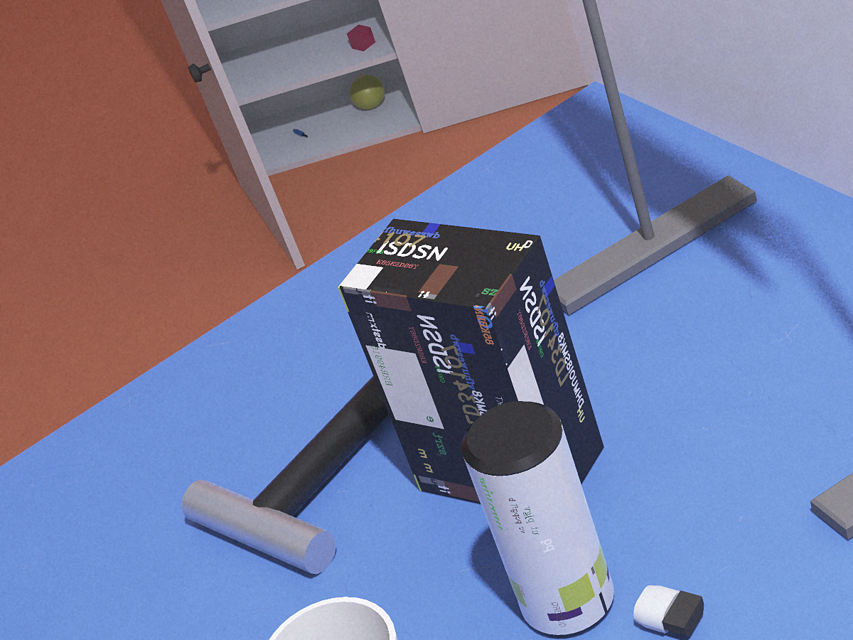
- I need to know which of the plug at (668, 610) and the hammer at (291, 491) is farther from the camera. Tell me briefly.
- The hammer, by depth.
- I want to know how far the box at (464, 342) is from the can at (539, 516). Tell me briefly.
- Around 0.112 metres, point to point.
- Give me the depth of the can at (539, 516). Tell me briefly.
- Estimated at 0.861 metres.
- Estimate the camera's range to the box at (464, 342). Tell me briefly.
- Depth: 0.920 metres.
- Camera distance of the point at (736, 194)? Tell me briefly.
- The depth is 1.164 metres.
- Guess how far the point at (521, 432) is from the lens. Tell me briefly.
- It's about 0.857 metres away.
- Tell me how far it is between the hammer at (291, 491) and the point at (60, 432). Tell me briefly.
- Straight line: 0.232 metres.
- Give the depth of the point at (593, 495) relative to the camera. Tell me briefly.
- Roughly 0.999 metres from the viewpoint.
